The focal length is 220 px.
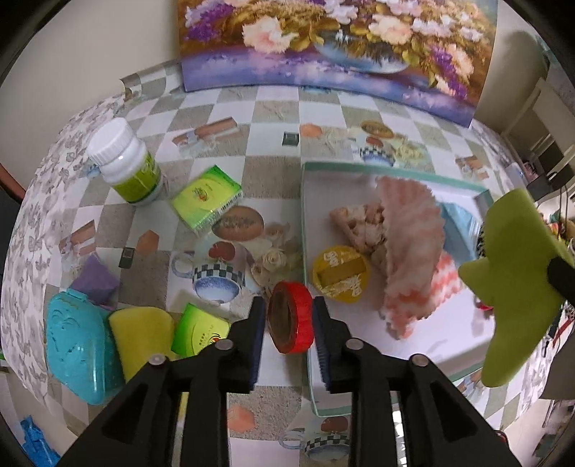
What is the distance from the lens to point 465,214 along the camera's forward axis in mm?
207

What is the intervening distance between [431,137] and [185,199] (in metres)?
0.382

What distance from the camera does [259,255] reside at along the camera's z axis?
209mm

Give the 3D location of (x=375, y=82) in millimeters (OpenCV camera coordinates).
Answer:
(157, -289, 285)

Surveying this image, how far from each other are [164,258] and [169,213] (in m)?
0.052

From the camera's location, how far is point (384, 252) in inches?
7.16

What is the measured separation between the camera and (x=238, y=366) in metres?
0.071

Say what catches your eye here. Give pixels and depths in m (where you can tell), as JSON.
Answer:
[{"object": "pink fluffy cloth", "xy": [410, 244], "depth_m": 0.147}, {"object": "white-capped bottle", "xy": [124, 162], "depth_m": 0.157}, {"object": "tabletop", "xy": [273, 119], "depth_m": 0.272}, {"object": "yellow round tin", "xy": [340, 273], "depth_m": 0.182}, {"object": "red round tin", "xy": [291, 317]}, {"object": "green packet", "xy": [207, 196], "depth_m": 0.201}]

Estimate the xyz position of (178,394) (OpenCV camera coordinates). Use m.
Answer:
(-0.040, 0.055, 0.062)

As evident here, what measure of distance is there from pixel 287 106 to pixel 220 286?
269 millimetres

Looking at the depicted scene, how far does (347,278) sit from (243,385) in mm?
137

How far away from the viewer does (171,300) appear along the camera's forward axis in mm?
190

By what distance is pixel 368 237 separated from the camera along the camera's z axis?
0.186m

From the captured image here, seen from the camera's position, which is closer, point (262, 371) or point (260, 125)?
point (262, 371)

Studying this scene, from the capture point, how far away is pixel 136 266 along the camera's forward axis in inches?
7.82

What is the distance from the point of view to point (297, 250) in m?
0.211

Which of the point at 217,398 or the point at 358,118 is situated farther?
the point at 358,118
